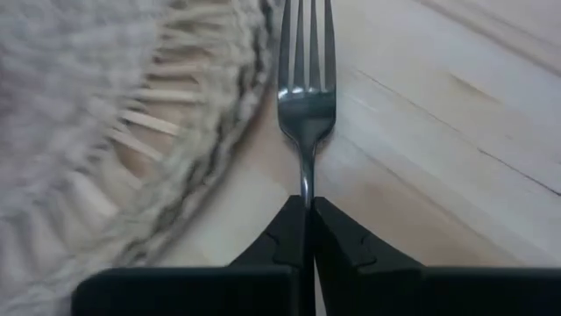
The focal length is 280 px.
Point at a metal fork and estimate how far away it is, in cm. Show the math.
Pixel: (307, 102)
Edge pixels: (278, 104), (335, 104)
Size in pixels = 335 - 278 = 57 px
True size ≈ 2.5 cm
Depth = focal length · true size / size in pixels = 280 · 2.5 / 57 = 12.3 cm
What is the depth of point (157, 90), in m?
0.146
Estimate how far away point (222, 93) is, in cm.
13.6
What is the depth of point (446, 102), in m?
0.124
